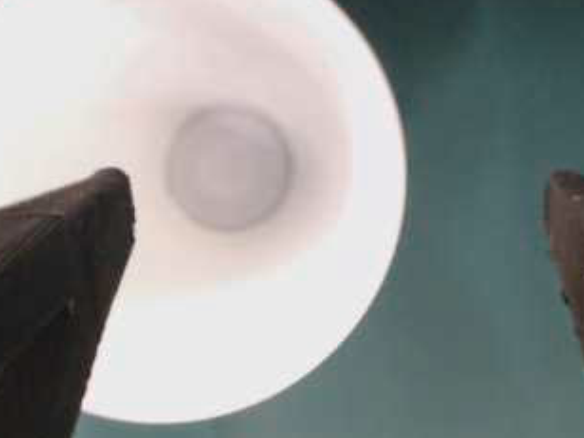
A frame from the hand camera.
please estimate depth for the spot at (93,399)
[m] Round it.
Approx. 0.21 m.
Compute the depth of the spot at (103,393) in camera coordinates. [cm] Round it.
Approx. 21 cm.
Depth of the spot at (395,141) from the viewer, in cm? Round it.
Approx. 20 cm.
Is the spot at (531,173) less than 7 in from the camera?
No.
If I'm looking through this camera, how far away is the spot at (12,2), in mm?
Approx. 208 mm.
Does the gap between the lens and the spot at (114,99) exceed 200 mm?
Yes.
